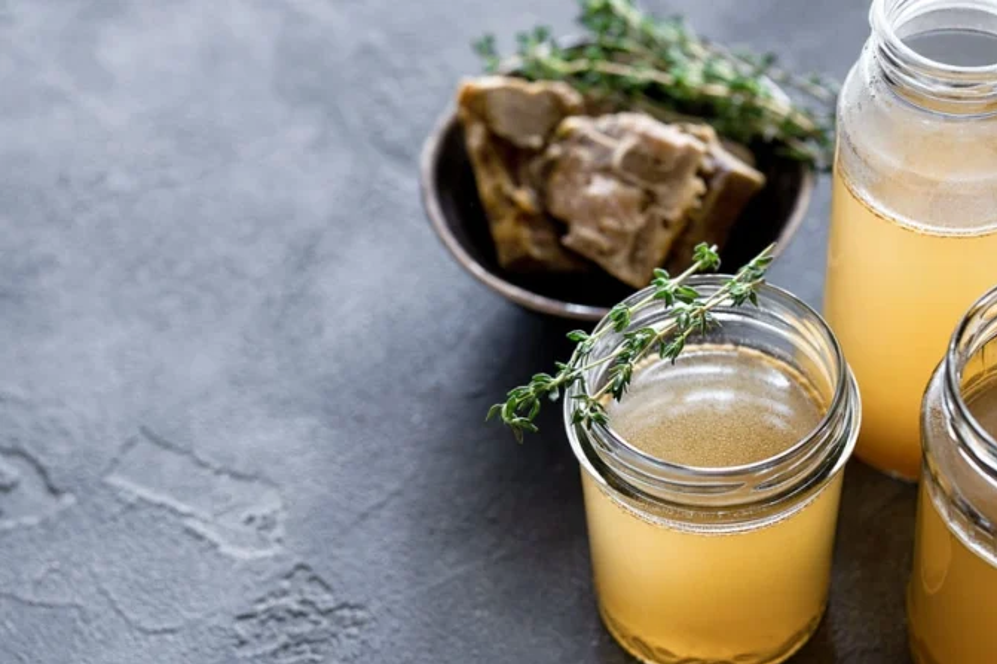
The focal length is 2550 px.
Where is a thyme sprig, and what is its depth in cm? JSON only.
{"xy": [630, 343], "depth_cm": 71.6}
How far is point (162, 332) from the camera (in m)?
0.886
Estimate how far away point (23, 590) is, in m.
0.827
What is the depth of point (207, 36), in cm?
97.5
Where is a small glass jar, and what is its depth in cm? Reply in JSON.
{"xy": [721, 520], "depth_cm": 71.8}
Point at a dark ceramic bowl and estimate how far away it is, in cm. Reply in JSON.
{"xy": [590, 285], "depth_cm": 85.3}
